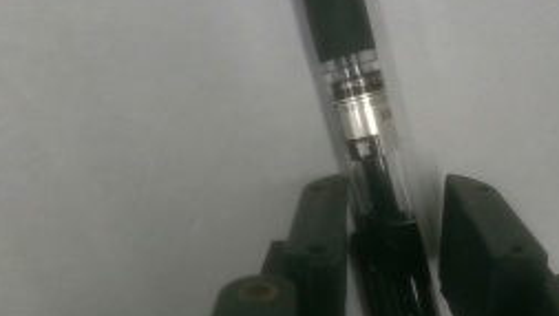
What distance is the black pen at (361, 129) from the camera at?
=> 3.7 in
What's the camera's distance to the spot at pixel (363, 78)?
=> 3.8 in
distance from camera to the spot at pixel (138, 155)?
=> 4.2 in
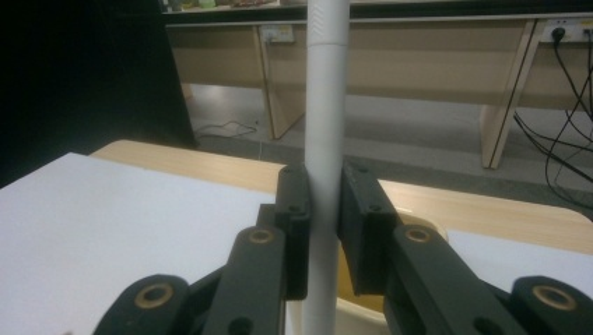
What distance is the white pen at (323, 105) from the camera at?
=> 3.6 in
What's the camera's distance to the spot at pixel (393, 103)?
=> 85.3 in
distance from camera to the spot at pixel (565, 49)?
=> 44.6 in
